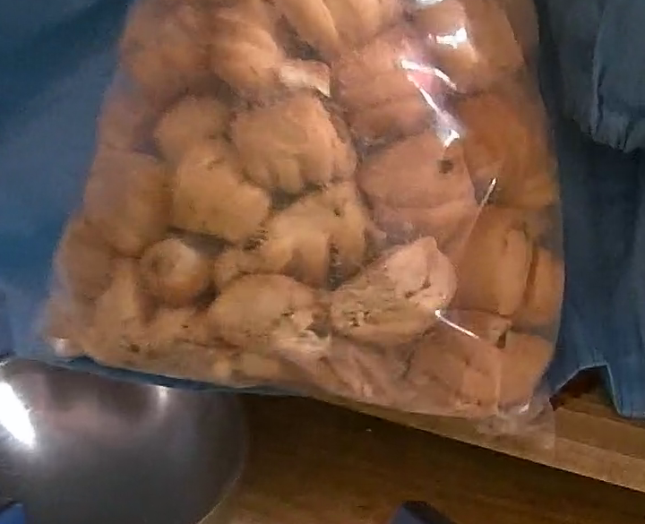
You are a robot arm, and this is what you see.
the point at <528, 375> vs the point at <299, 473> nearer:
the point at <528, 375>
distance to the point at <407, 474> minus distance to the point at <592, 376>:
2 inches
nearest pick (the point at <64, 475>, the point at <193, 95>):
the point at <193, 95>
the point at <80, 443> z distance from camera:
9 inches
